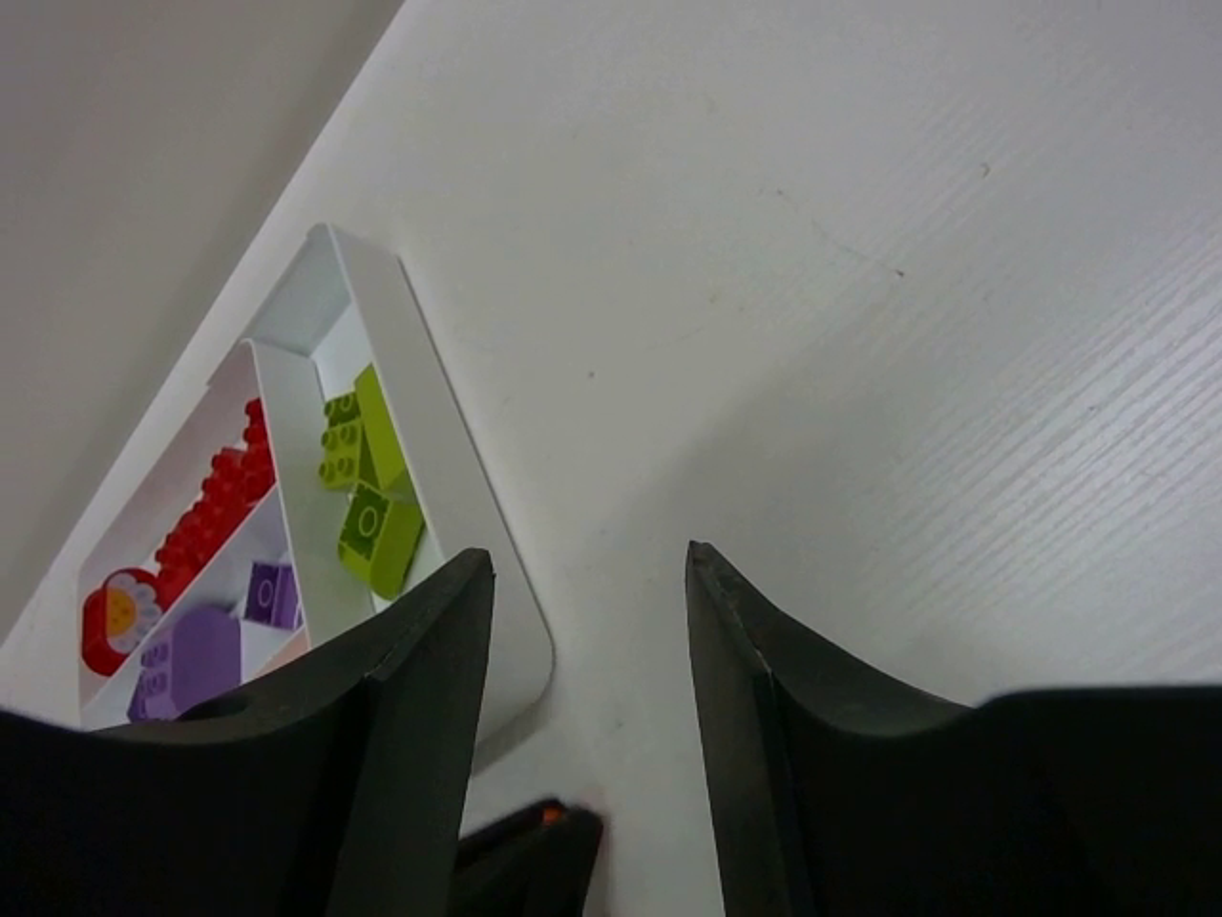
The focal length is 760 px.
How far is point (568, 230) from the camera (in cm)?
33.3
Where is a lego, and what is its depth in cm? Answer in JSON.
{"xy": [379, 535], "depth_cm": 33.6}
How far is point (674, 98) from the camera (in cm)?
30.9
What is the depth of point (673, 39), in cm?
31.7
